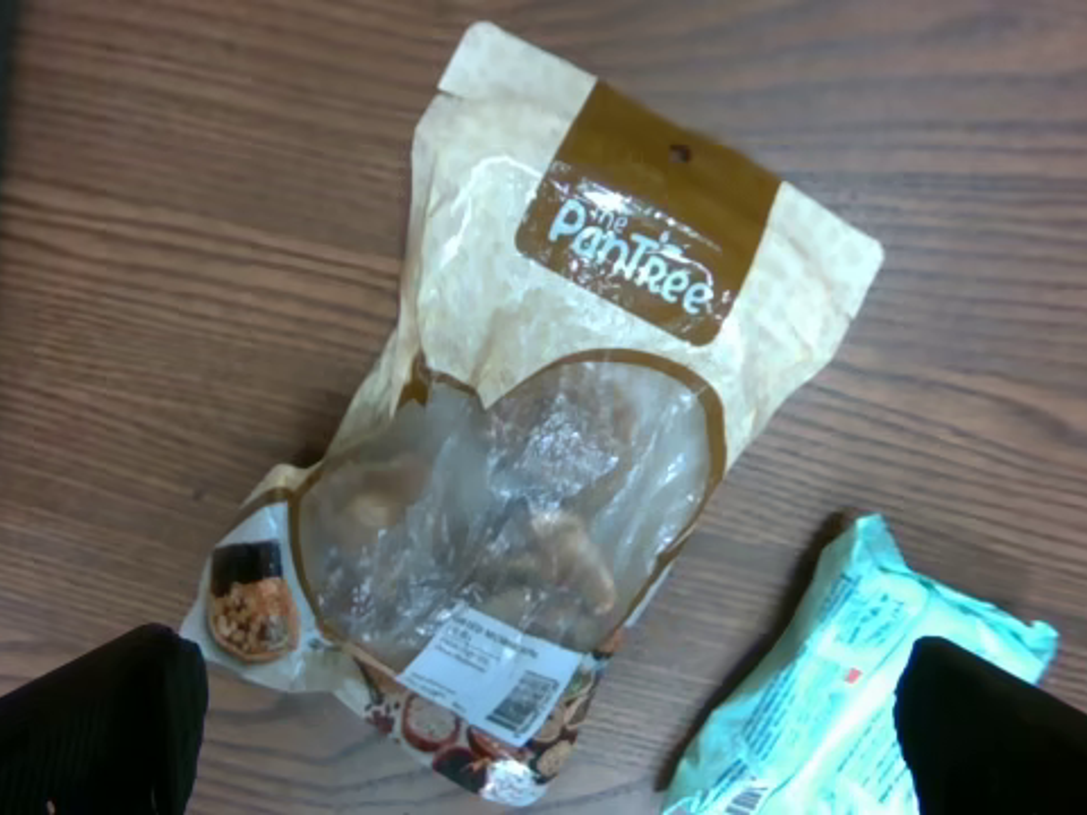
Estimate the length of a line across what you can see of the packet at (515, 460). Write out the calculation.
Real size ≈ 21.4 cm
Edge pixels: (381, 729), (681, 130)
Apparent size = √((681 − 381)² + (729 − 130)²) = 670 px
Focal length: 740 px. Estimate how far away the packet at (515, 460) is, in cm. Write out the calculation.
Distance from the camera = focal length × real size / apparent size = 740 × 21.4 / 670 = 23.6 cm
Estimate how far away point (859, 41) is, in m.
0.243
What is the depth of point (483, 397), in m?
0.224
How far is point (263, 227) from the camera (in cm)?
25.5
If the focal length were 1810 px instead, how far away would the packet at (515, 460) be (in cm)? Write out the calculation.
Distance from the camera = focal length × real size / apparent size = 1810 × 21.4 / 670 = 57.8 cm
